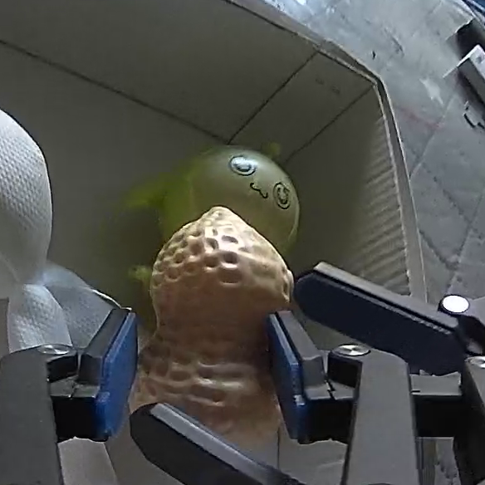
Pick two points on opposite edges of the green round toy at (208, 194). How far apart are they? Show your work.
Physical size ≈ 5.6 cm
Opposite edges: (142, 187), (299, 205)
Size in pixels = sqrt((299 - 142)^2 + (205 - 187)^2) = 158 px
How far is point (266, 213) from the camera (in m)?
0.20
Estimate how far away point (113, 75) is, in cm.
24.6
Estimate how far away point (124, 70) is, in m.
0.24
